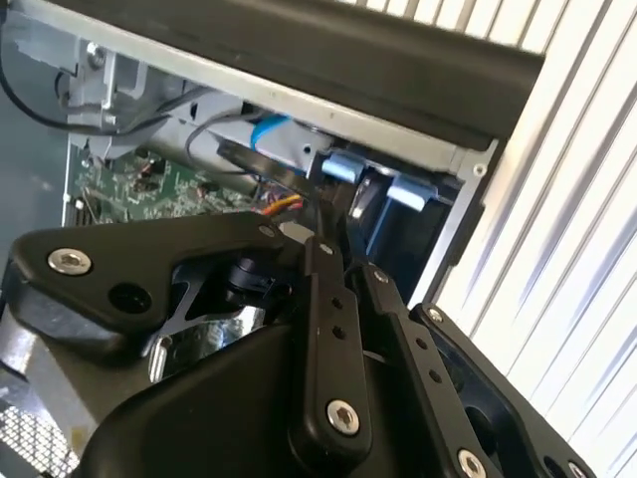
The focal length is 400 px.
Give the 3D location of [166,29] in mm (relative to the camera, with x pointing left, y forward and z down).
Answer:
(71, 183, -98)

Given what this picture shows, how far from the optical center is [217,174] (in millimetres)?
385

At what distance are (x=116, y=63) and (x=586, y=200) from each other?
12.70 inches

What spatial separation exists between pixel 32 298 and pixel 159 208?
0.369 metres

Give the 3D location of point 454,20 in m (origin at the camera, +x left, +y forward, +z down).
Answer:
(-0.102, 0.292, -0.163)

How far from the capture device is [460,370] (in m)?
0.101

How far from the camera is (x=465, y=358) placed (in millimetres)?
101

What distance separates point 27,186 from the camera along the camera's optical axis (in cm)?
41.0

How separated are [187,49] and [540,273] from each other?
293 millimetres

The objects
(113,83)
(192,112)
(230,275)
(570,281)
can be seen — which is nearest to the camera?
(230,275)

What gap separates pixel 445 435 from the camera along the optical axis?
6.7cm

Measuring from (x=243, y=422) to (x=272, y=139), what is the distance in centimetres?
21.2

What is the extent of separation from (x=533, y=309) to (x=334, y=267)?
27.0 cm

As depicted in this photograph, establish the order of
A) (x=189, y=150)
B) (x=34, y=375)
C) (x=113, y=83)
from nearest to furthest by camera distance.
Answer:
(x=34, y=375) < (x=113, y=83) < (x=189, y=150)

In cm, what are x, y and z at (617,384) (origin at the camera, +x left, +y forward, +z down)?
(-23.5, 30.6, 11.5)

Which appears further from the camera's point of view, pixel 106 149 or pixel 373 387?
pixel 106 149

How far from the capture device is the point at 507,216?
0.309 meters

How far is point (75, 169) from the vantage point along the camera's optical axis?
44.7cm

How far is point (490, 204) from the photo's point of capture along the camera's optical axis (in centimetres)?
31.1

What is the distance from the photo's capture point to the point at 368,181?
0.622 feet

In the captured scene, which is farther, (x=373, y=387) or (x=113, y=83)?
(x=113, y=83)

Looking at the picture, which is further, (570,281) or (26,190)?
(26,190)
